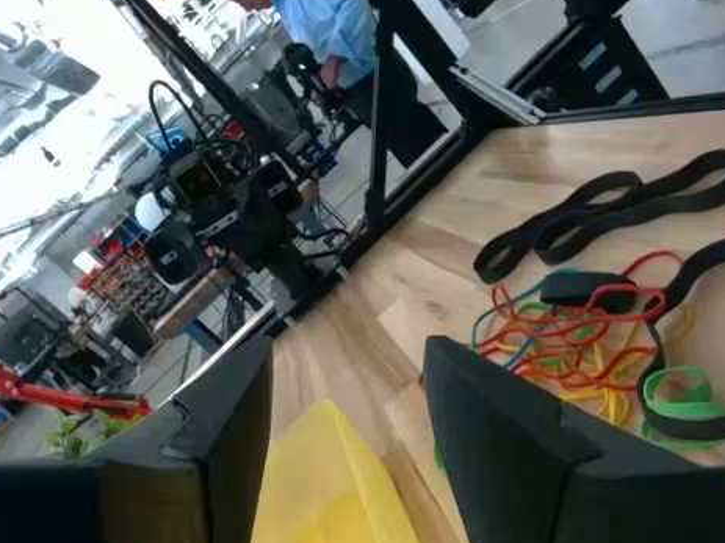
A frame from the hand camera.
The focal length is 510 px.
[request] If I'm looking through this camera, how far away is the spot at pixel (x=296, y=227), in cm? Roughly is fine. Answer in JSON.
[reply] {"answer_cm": 70}
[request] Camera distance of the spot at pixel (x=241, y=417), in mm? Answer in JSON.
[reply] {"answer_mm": 73}
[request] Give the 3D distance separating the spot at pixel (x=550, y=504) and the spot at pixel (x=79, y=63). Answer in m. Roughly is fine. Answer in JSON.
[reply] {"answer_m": 4.51}
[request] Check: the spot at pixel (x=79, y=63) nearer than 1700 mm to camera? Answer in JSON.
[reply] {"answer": false}
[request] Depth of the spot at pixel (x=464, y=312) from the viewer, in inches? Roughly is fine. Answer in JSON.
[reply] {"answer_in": 18}
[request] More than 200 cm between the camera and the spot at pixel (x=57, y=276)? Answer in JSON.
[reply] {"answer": true}
